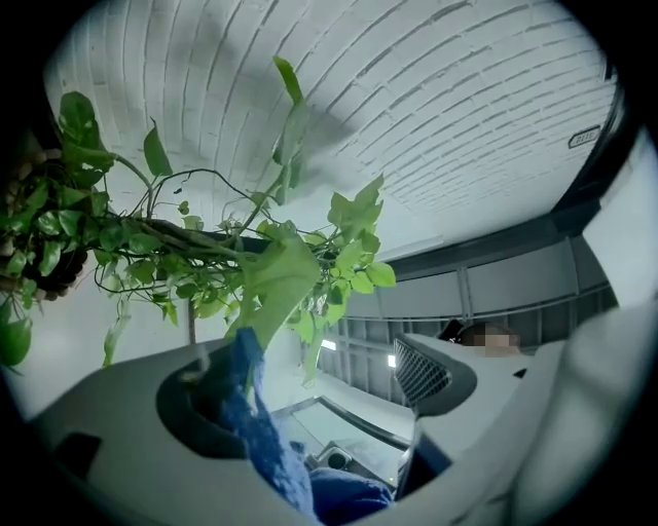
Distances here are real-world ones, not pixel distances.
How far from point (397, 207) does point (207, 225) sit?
4.151 ft

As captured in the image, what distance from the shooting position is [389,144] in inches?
18.51

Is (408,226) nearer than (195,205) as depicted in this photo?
No

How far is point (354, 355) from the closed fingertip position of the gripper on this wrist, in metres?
3.59

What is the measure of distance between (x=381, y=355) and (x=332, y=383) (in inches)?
63.28

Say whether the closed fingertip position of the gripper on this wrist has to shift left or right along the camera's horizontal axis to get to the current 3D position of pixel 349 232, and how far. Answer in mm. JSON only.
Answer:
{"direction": "right", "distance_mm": 59}

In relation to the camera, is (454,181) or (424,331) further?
(424,331)

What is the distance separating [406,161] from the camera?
547mm

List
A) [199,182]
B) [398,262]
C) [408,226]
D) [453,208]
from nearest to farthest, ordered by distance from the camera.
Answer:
[199,182]
[453,208]
[408,226]
[398,262]

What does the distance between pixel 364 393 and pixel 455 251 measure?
3.18m

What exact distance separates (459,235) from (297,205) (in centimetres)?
176.4

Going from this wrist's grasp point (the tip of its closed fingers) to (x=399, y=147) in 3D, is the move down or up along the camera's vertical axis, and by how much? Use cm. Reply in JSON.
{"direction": "up", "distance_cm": 48.7}

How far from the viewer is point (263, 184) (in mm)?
632

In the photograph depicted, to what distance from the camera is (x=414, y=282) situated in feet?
6.52

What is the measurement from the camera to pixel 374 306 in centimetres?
247.1

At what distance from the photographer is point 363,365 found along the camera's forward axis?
9.202 feet

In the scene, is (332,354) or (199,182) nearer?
(199,182)

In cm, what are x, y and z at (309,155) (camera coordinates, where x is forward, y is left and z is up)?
(51.3, 6.4, 39.6)

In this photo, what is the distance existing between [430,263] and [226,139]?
254.8 centimetres

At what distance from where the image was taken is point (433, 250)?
2039mm

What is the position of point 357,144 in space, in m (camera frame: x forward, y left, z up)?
(0.474, -0.108, 0.420)

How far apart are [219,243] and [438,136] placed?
0.82 meters

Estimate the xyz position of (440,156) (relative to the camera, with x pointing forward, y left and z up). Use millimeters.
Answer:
(496, -480, 444)

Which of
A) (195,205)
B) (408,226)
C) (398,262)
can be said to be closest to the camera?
(195,205)

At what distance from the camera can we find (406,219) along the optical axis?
1058 millimetres

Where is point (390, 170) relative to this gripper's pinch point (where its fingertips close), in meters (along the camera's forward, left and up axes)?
(0.487, -0.269, 0.455)

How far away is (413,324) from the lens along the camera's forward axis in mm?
2112
